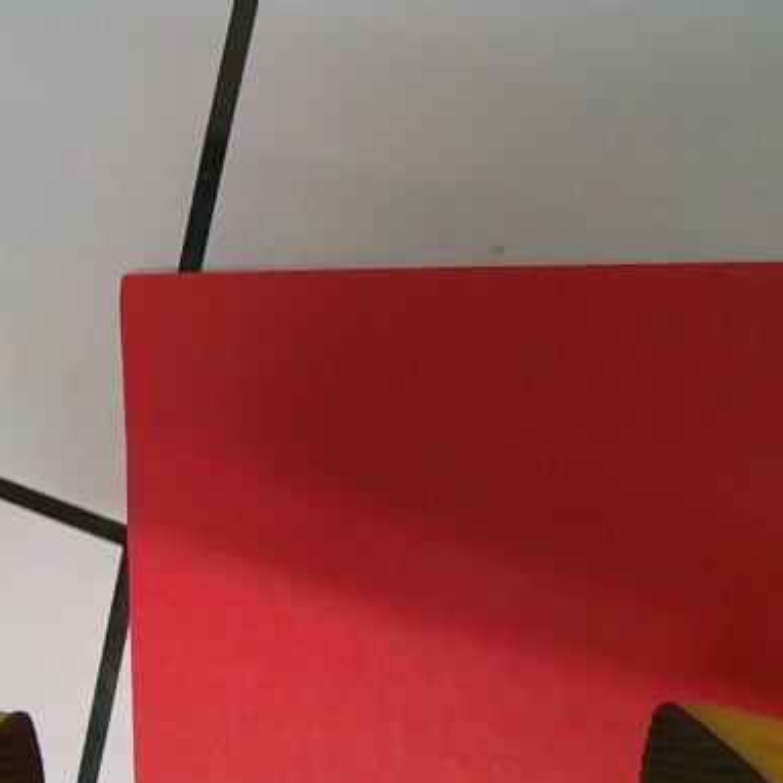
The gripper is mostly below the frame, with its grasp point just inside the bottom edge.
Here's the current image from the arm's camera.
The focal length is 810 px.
**Question:** Determine the axial distance between the fingertips and the red sheet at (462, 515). [meters] A rough figure will do.
**Answer:** 0.03m

**Question:** what's the side-to-side gap from the fingers to the red sheet
[meters] A rough figure will do.
**Answer:** 0.02m to the right

**Question:** Tell me whether the hand should shift up or down, as the wrist camera sees it, to point at the red sheet.
**Answer:** Up

